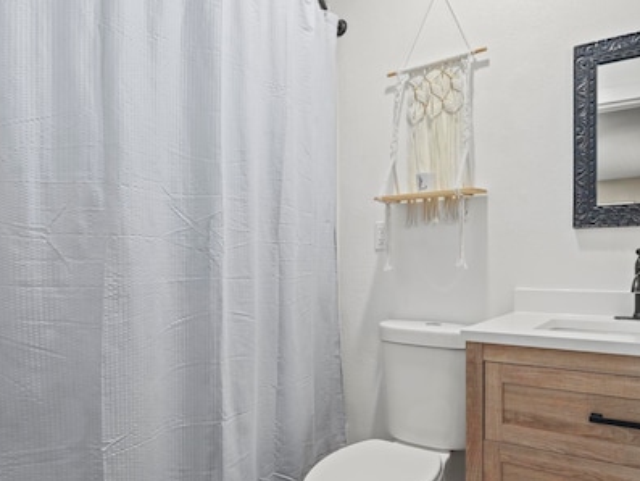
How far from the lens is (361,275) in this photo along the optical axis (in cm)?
202

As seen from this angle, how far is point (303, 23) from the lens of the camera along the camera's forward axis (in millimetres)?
1780

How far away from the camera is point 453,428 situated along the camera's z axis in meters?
1.50

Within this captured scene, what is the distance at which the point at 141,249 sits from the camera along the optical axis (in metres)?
1.16

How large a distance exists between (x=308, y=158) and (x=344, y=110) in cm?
48

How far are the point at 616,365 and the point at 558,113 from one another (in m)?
0.90

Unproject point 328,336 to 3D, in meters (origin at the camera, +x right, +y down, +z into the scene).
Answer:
(0.04, 0.36, 1.83)

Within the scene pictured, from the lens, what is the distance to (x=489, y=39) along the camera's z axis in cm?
171

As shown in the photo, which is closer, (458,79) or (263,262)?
(263,262)

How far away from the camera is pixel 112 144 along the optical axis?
114cm

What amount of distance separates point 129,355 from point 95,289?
0.16 meters

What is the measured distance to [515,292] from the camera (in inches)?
63.0

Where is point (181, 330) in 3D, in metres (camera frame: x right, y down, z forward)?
(-0.33, 0.22, 1.26)

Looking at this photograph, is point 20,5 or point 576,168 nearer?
point 20,5

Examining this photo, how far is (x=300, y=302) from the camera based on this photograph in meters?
1.67

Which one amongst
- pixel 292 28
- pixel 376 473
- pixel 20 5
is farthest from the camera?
pixel 292 28

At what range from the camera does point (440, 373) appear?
1.53 meters

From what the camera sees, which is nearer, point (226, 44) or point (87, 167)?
point (87, 167)

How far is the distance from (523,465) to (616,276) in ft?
2.21

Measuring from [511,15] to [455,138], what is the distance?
0.45 m

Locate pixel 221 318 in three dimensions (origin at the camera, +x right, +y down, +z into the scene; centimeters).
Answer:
(-25, 21, 131)

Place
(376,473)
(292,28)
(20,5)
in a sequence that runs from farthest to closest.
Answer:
(292,28), (376,473), (20,5)

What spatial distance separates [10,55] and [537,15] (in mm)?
1491
